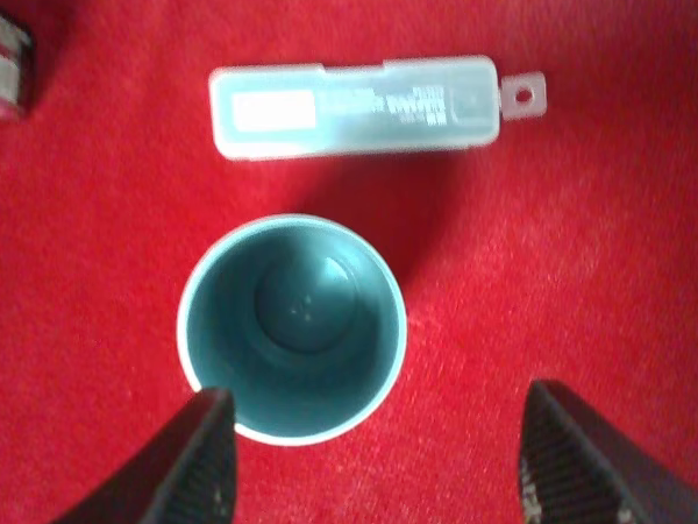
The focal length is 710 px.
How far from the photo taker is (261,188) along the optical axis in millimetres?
319

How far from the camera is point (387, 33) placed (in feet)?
1.034

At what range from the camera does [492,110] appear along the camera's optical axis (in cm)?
30.6

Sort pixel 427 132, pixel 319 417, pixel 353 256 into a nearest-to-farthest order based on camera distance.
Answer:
pixel 319 417 → pixel 353 256 → pixel 427 132

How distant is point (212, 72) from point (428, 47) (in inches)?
3.82

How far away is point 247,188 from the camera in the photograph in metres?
0.318

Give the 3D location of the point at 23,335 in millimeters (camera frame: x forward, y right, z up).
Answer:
(319, -145, -33)

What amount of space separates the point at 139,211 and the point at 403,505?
0.181m

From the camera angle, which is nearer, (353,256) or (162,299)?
(353,256)

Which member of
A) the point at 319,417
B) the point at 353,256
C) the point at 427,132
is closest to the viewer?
the point at 319,417

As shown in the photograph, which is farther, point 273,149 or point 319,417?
point 273,149

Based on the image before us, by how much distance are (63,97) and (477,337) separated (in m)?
0.214

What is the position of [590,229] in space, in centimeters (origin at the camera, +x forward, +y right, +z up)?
(32.5, 11.0, 1.5)

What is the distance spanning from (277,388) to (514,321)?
115 mm

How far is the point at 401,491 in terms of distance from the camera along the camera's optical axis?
332 mm

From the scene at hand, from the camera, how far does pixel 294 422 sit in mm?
241

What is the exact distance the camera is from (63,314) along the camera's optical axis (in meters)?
0.319

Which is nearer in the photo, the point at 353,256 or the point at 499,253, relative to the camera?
the point at 353,256

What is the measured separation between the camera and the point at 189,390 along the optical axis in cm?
32.2

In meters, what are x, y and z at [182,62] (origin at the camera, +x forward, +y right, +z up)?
(0.313, -0.074, 0.088)

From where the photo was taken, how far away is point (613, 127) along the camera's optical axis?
0.322 meters

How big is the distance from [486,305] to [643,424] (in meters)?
0.091

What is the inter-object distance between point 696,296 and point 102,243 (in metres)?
0.270
